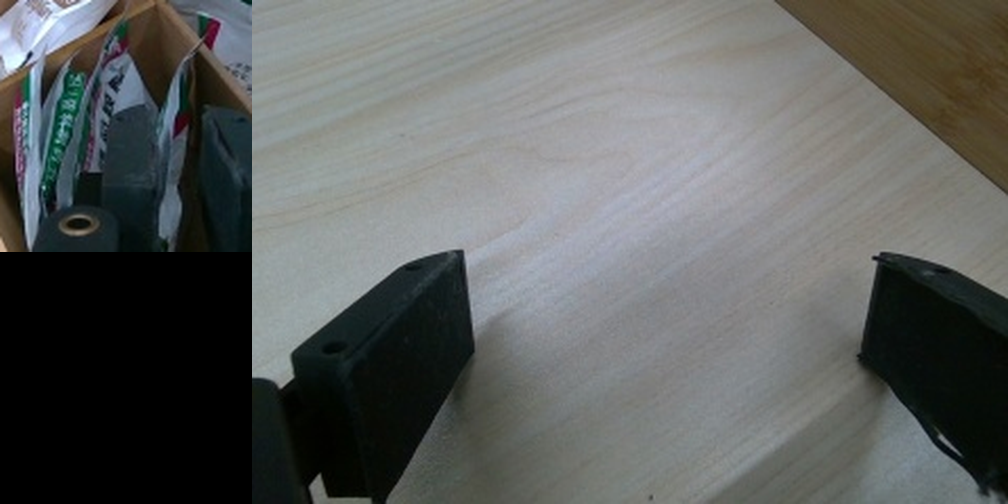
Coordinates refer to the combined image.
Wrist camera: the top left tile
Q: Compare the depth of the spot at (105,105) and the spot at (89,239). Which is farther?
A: the spot at (105,105)
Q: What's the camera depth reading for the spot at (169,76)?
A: 15.6 cm
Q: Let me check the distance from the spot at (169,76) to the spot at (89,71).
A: 2.8 cm
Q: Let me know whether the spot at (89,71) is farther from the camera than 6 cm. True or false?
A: true
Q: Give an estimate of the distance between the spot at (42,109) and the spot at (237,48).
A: 6.0 cm
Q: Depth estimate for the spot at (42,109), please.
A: 12.3 cm
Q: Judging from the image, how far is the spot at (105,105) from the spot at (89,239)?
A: 7.7 cm
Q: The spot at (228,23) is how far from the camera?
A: 14.1 cm
